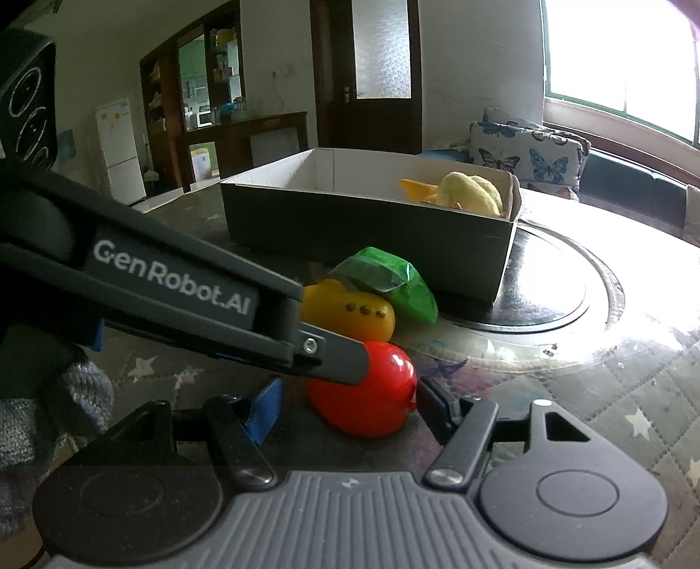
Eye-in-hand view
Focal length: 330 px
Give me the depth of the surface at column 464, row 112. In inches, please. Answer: 66.0 in
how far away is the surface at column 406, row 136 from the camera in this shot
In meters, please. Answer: 2.155 m
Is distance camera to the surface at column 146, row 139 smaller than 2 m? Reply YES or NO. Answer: NO
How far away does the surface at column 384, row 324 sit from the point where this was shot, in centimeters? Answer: 17.8 cm
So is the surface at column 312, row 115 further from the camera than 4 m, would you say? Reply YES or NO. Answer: NO
